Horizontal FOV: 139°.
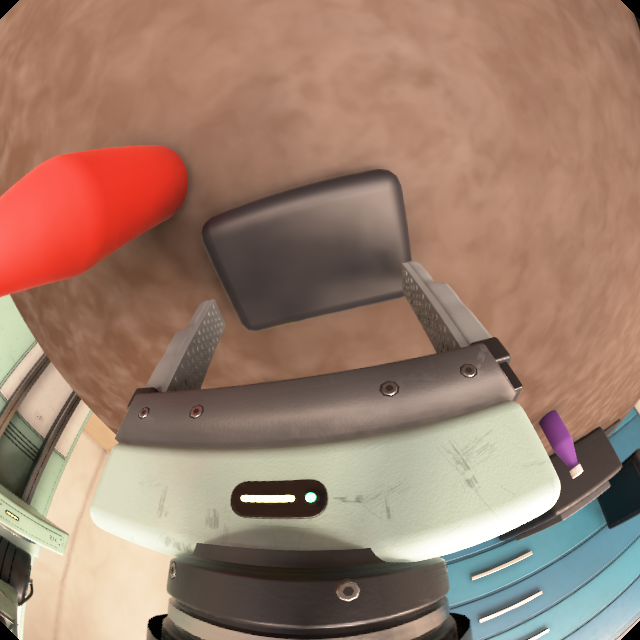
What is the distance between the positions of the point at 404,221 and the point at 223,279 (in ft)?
0.392

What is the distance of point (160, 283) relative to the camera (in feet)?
0.613

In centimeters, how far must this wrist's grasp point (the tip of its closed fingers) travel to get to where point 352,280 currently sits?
3.2

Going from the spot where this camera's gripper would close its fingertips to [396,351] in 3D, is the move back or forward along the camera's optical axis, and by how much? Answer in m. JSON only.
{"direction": "forward", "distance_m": 0.082}

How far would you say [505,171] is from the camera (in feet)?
0.460

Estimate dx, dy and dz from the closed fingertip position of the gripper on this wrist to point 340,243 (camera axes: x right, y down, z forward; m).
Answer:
(0.019, -0.030, -0.001)

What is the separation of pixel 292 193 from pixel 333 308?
0.079m

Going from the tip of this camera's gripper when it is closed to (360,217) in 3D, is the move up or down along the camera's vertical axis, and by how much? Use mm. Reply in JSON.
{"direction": "up", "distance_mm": 44}

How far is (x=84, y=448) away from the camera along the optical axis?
1.804 meters

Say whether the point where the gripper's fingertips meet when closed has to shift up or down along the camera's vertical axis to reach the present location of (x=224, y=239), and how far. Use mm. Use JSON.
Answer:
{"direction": "up", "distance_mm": 33}

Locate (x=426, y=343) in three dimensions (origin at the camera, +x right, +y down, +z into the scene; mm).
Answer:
(98, 22, 230)

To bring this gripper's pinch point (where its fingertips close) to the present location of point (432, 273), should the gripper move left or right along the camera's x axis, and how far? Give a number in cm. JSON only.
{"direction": "right", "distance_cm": 9.4}

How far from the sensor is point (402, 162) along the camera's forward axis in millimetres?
144

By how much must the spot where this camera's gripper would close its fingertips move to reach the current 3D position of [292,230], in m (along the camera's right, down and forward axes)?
(-0.009, -0.037, -0.007)

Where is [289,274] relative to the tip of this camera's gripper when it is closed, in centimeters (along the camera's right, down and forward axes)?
(-1.2, -1.3, 0.9)

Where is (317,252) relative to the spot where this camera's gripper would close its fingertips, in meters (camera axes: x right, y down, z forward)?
(0.006, -0.025, 0.002)

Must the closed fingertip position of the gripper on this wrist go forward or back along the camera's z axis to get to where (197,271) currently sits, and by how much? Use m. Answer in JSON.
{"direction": "forward", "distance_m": 0.031}

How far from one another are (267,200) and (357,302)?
0.087 metres

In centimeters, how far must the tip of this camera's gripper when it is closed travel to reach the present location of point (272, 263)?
3.0

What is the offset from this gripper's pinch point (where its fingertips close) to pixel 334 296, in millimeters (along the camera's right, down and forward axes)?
(16, -1, 19)
